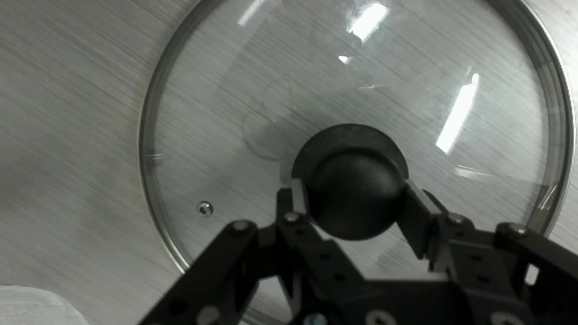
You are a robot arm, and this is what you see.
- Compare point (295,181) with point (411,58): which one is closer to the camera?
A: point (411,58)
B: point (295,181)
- B
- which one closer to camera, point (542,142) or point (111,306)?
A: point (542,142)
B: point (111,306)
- A
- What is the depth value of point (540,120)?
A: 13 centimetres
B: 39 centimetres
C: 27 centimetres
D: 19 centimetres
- D
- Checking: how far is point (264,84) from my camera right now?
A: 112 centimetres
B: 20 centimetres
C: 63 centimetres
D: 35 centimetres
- B
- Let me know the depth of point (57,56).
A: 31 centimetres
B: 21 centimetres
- B
